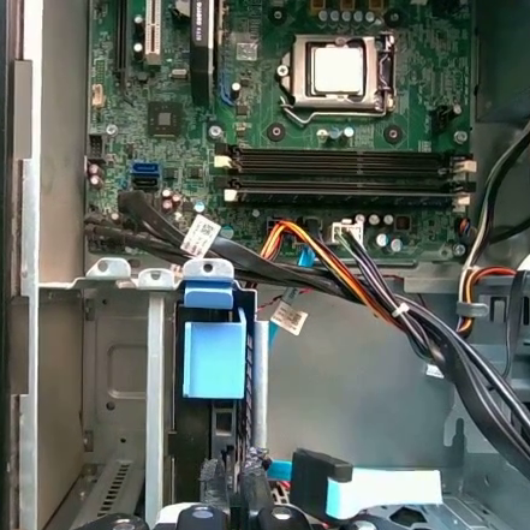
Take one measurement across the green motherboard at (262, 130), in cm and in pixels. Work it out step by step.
Real size ≈ 24.3 cm
Edge pixels: (89, 128), (470, 133)
Size in pixels = √((470 − 89)² + (133 − 128)²) = 381 px
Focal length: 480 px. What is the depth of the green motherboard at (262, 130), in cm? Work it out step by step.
Distance = focal length × real size ÷ size in pixels = 480 × 24.3 ÷ 381 = 30.6 cm
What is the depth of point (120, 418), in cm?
31.8
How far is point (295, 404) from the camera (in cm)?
32.4
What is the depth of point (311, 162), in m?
0.296
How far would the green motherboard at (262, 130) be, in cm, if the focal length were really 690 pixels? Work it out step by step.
Distance = focal length × real size ÷ size in pixels = 690 × 24.3 ÷ 381 = 44.0 cm
